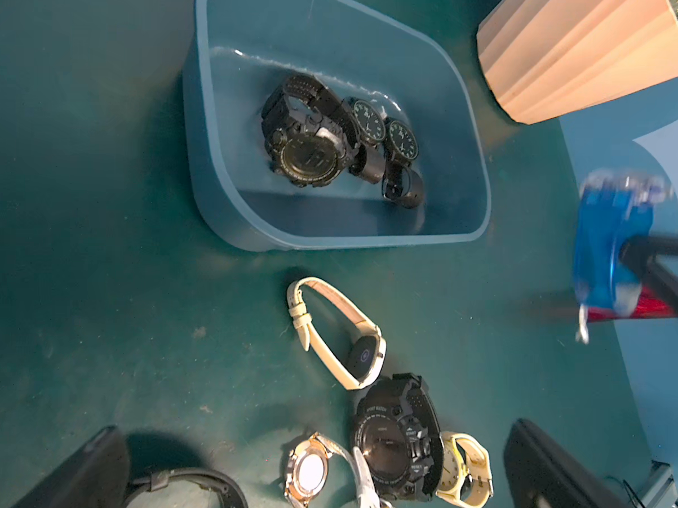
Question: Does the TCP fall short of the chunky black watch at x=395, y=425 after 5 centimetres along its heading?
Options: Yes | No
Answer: Yes

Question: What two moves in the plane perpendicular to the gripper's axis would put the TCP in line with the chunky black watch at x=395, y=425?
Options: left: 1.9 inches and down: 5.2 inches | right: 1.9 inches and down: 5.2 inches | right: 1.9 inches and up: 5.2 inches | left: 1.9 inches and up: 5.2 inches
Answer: right: 1.9 inches and down: 5.2 inches

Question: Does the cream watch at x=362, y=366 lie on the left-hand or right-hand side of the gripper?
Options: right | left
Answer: right

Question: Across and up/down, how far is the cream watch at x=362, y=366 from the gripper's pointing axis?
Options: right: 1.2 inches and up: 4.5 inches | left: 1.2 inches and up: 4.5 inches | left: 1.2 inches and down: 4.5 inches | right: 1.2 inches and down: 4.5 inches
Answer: right: 1.2 inches and down: 4.5 inches

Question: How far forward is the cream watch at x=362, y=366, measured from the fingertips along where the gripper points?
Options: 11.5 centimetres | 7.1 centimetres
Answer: 11.5 centimetres

